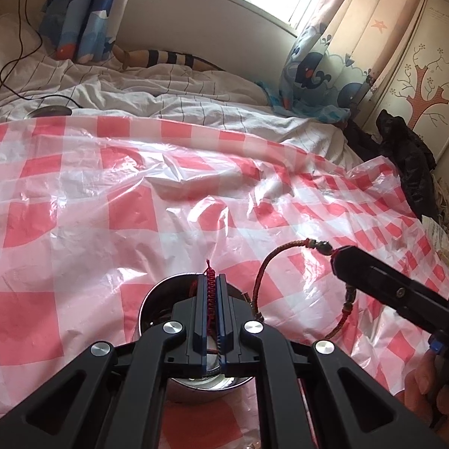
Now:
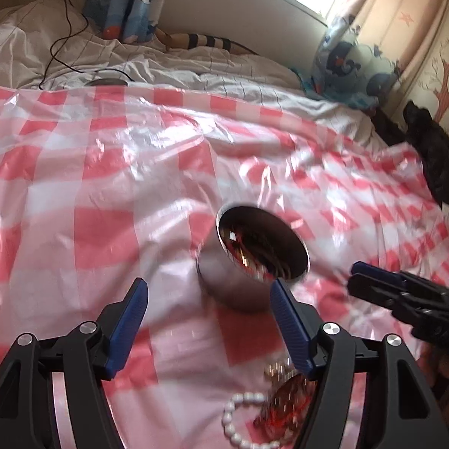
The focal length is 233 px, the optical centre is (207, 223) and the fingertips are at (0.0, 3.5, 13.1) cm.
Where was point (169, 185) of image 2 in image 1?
[97, 251]
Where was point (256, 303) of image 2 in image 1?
[202, 398]
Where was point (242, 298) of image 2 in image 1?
[182, 396]
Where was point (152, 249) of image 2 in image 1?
[76, 340]
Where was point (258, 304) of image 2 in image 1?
[205, 398]
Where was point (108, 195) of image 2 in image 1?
[22, 274]
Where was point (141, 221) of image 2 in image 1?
[64, 303]
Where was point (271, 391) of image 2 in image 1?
out of view
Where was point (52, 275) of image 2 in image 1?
out of view
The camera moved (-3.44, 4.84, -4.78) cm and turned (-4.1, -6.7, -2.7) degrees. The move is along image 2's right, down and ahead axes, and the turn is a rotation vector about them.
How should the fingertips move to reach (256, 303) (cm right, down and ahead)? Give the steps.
Match in image 1: (202, 398)
Lens distortion: too large to triangulate
Estimated depth ≈ 18.7 cm
Right of the camera ≈ 4.1 cm
Down from the camera ≈ 6.8 cm
From the fingertips = (right, down, depth) - fingertips = (4.1, 6.8, 18.7) - (0.0, 3.5, 13.1) = (4.1, 3.3, 5.6) cm
Is that point where the fingertips would close? no
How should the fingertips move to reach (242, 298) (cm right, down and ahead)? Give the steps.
Match in image 1: (182, 396)
Lens distortion: too large to triangulate
Estimated depth ≈ 18.4 cm
Right of the camera ≈ 2.9 cm
Down from the camera ≈ 6.2 cm
From the fingertips = (right, down, depth) - fingertips = (2.9, 6.2, 18.4) - (0.0, 3.5, 13.1) = (2.9, 2.7, 5.3) cm
Is that point where the fingertips would close? no
